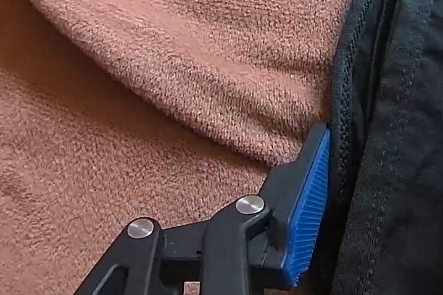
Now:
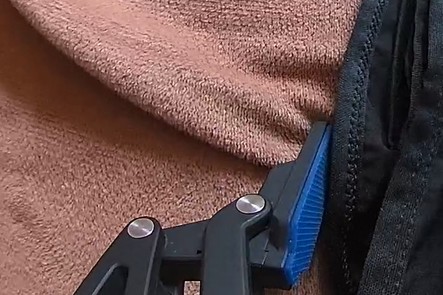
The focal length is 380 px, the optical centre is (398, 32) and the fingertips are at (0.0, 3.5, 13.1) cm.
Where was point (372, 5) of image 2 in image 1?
[359, 8]
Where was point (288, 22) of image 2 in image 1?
[276, 19]
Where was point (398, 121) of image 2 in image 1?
[370, 114]
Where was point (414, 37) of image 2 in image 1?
[388, 39]
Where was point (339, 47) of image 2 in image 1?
[320, 47]
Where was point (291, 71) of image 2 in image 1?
[276, 65]
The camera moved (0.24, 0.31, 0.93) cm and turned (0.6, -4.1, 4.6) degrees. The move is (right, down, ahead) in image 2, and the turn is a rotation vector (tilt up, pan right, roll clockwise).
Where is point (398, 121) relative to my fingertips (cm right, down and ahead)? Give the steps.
In image 1: (370, 114)
Lens distortion: small
With the camera's turn undone = (370, 114) rotated by (-0.6, 4.1, -4.6) degrees = (404, 119)
Disparity in x = 404 - 398 = 6 px, too small to triangulate
Depth ≈ 11.5 cm
Right of the camera = (x - centre x) × depth / focal length = (398 - 398) × 11.5 / 380 = 0.0 cm
Down from the camera = (y - centre y) × depth / focal length = (121 - 32) × 11.5 / 380 = 2.7 cm
From the fingertips = (right, down, depth) - fingertips = (0.0, 2.7, 11.5) - (0.0, 3.5, 13.1) = (0.0, -0.8, -1.6) cm
Between the fingers? maybe
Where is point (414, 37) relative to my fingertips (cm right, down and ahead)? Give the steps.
In image 1: (388, 39)
Lens distortion: small
With the camera's turn undone = (388, 39) rotated by (-0.6, 4.1, -4.6) degrees = (416, 43)
Disparity in y = 43 - 37 = 6 px, too small to triangulate
Depth ≈ 12.2 cm
Right of the camera = (x - centre x) × depth / focal length = (414 - 398) × 12.2 / 380 = 0.5 cm
Down from the camera = (y - centre y) × depth / focal length = (37 - 32) × 12.2 / 380 = 0.2 cm
From the fingertips = (right, down, depth) - fingertips = (0.5, 0.2, 12.2) - (0.0, 3.5, 13.1) = (0.5, -3.3, -0.9) cm
Between the fingers? no
